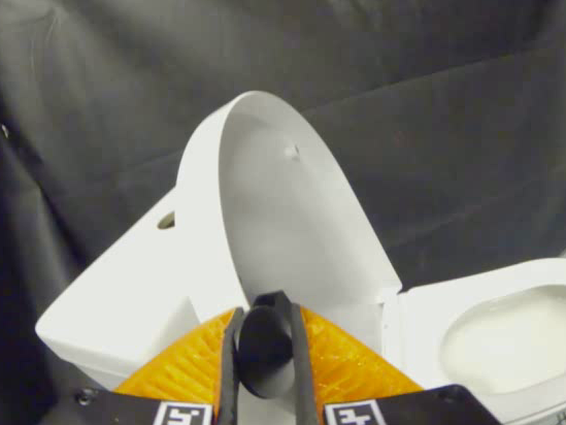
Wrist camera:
Estimate the camera's range to the surface at (x=459, y=58).
A) 553 millimetres
B) 64 millimetres
C) 270 millimetres
D) 132 millimetres
A) 553 millimetres
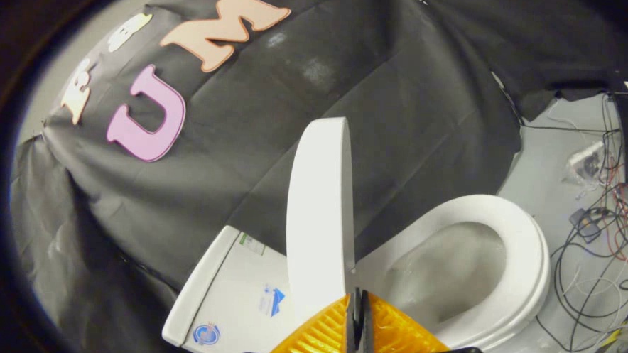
Estimate the camera's range to the pale floor at (x=550, y=154).
A) 542 millimetres
B) 906 millimetres
A) 542 millimetres
